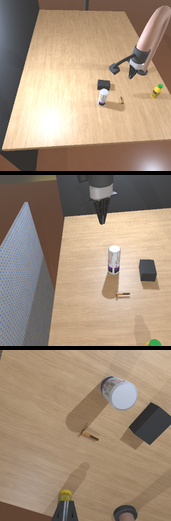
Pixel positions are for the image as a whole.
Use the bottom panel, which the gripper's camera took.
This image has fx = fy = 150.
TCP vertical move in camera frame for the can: up
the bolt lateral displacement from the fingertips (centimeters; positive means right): +3.8
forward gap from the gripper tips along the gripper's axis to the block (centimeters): 26.7
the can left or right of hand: right
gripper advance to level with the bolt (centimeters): 30.2
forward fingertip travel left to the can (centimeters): 18.2
